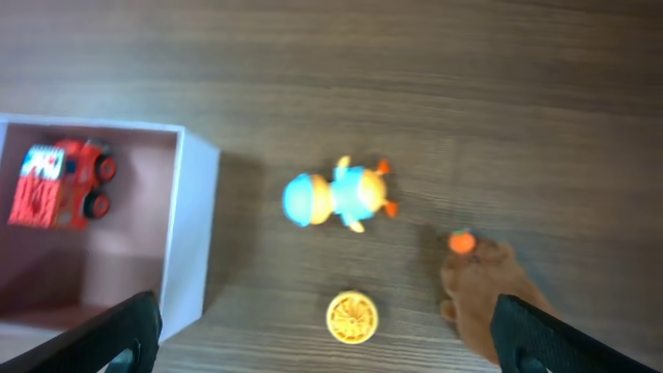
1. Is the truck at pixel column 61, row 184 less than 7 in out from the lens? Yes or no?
no
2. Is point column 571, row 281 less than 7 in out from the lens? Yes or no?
no
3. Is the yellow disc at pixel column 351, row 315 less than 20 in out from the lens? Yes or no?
yes
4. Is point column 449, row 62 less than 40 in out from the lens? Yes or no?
yes
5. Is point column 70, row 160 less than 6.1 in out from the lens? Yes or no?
no
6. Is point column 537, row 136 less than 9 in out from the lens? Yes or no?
no
